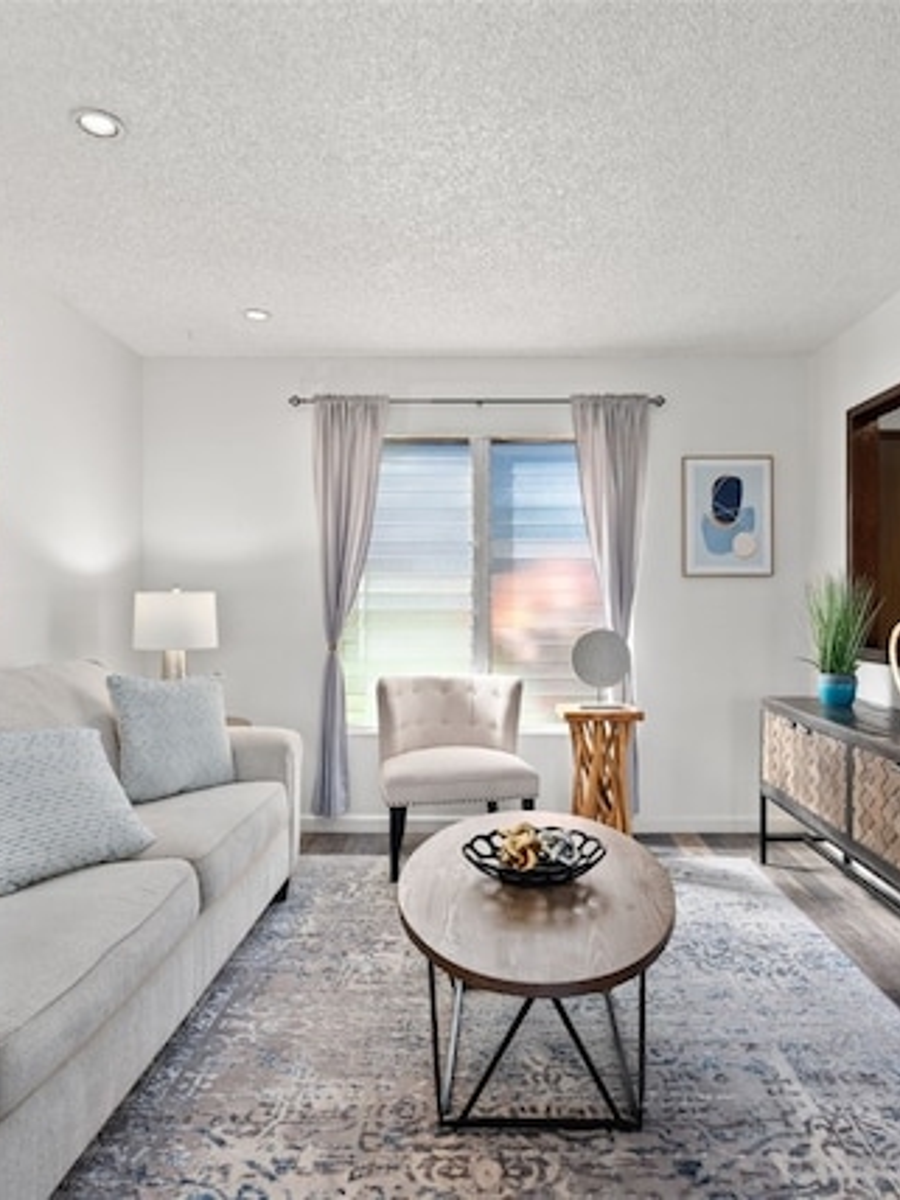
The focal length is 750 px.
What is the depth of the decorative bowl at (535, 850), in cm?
205.9
